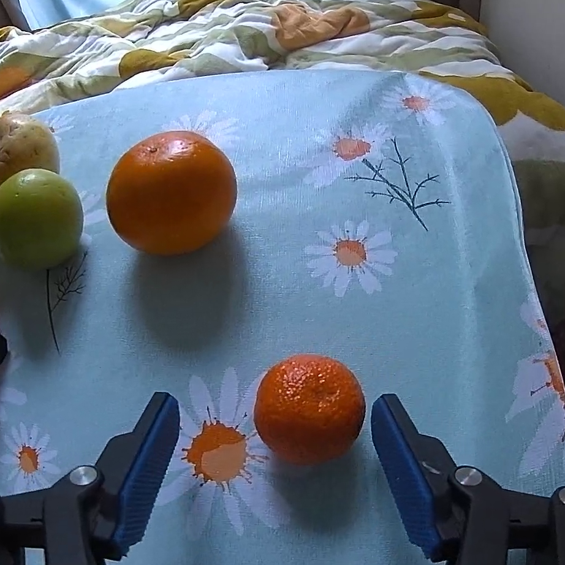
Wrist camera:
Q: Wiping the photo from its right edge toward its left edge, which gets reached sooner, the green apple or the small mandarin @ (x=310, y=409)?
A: The small mandarin
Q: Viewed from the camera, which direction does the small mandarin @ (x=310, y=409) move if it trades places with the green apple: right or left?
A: Left
